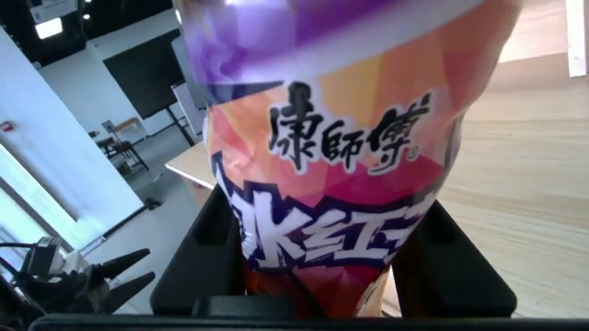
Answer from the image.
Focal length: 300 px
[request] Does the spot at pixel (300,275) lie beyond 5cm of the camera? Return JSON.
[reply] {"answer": true}
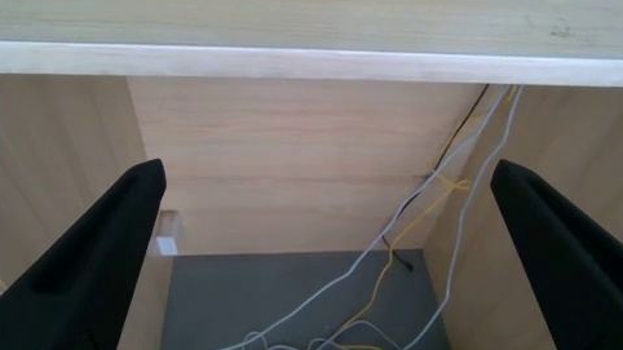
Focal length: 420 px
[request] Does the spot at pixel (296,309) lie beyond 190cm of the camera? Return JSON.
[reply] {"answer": false}
